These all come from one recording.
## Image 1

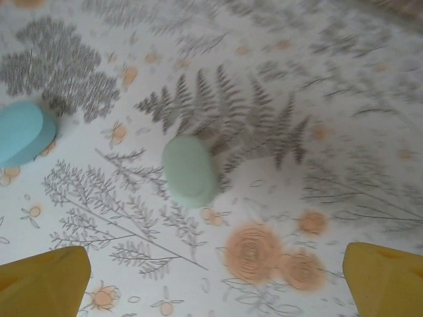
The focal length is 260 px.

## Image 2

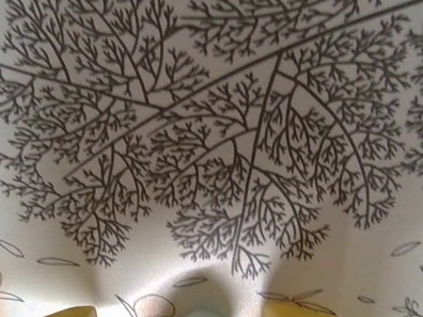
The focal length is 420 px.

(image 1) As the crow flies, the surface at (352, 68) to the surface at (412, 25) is 3.9 in.
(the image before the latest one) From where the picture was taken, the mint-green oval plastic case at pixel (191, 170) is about 8.2 in away.
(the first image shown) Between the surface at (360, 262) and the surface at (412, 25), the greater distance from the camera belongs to the surface at (412, 25).
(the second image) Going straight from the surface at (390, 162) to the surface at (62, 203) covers 2.6 in.
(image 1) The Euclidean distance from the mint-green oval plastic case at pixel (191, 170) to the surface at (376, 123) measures 6.9 in.
